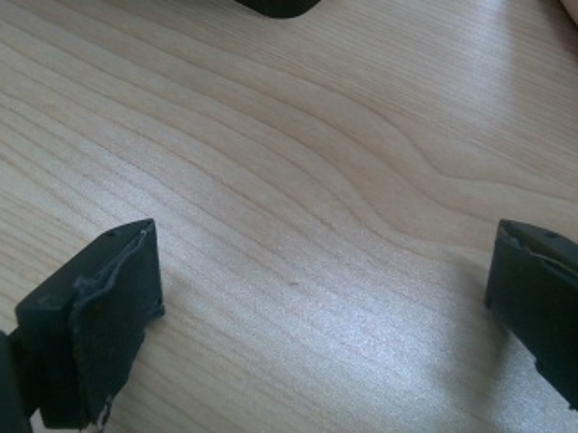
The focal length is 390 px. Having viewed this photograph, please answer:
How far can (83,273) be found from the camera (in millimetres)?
65

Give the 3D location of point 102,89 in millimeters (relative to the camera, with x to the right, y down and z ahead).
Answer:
(-64, -44, 135)

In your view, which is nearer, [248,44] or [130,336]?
[130,336]

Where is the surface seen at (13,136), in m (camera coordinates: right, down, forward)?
(-0.089, -0.026, 0.126)

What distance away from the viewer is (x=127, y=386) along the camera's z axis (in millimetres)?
92

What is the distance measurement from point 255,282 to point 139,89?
81 millimetres

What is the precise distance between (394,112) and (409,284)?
0.059 m

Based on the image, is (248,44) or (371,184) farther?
(248,44)

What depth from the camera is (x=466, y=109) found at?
13.1cm

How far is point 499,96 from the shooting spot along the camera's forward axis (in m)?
0.133

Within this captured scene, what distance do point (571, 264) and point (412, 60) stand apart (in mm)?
99

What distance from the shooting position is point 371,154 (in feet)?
0.401

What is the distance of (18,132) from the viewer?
0.126 meters

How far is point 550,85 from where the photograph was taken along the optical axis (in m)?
0.136

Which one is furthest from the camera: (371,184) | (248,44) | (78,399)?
(248,44)

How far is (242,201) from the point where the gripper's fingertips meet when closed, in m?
0.025

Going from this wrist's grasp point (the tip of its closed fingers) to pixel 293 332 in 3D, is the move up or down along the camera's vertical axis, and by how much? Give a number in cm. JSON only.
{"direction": "down", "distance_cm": 2.2}

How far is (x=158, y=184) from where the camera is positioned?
0.385 feet

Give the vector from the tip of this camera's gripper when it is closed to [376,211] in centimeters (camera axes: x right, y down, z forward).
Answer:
(1.6, -0.8, 0.0)

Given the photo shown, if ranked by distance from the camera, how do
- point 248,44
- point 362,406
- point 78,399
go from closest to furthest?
point 78,399 → point 362,406 → point 248,44

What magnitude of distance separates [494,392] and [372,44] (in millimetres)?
120

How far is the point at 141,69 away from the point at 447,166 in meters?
0.109

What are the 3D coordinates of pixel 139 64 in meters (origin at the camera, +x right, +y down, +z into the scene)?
(-0.053, -0.055, 0.140)

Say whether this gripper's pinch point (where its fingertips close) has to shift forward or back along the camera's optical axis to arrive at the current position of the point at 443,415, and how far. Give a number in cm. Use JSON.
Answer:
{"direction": "back", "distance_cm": 2.3}

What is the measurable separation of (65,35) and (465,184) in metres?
0.152

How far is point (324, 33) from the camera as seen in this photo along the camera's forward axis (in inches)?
5.82
